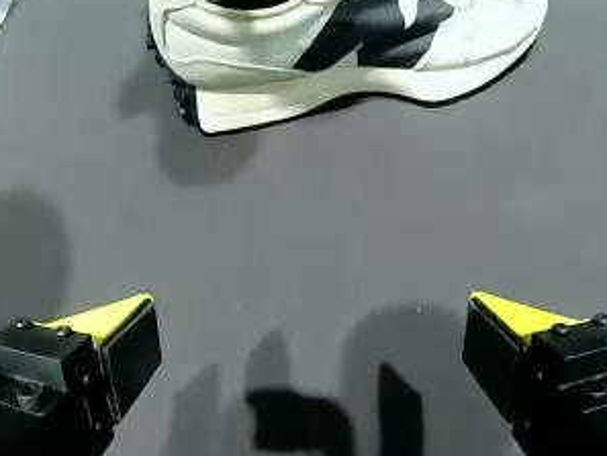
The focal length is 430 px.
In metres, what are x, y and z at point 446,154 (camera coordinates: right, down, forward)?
(0.092, -0.045, 0.265)

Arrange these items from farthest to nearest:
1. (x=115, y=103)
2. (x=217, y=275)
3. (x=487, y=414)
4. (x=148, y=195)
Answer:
(x=115, y=103) → (x=148, y=195) → (x=217, y=275) → (x=487, y=414)

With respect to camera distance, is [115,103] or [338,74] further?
[115,103]

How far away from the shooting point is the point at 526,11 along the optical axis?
0.250 metres

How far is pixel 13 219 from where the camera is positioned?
0.877 ft

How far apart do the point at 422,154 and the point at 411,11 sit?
3.55 inches

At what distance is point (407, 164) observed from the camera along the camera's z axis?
26.4cm

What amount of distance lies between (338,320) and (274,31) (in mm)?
158

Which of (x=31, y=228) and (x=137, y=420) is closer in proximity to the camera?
(x=137, y=420)

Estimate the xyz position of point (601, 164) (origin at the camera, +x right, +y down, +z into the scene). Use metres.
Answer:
(0.211, -0.035, 0.252)

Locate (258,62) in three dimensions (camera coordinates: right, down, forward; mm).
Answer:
(-25, -91, 227)

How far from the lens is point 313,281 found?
0.241 metres

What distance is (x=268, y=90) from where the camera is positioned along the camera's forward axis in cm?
25.5

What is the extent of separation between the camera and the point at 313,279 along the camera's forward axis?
0.241 meters

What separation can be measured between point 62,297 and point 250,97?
0.177m

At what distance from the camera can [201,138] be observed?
0.925 ft

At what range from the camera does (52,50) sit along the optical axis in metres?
0.333

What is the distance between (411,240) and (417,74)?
108 millimetres

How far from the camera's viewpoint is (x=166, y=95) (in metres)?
0.298

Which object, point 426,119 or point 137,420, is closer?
point 137,420

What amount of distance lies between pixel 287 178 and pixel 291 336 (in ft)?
0.315

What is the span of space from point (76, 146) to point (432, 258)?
0.257 metres

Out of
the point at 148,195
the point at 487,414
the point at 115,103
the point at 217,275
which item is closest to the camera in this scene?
the point at 487,414
